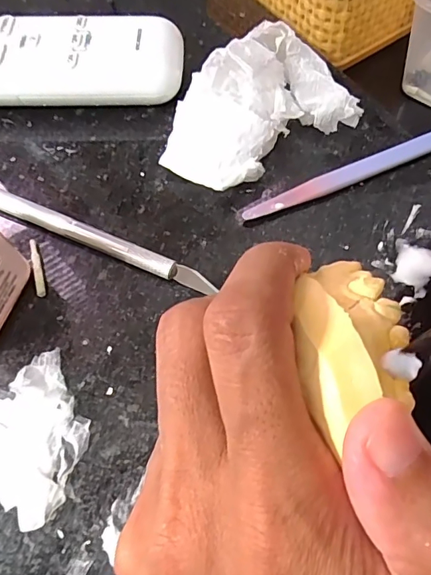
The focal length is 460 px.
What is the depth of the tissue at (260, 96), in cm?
20.3
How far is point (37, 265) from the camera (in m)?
0.18
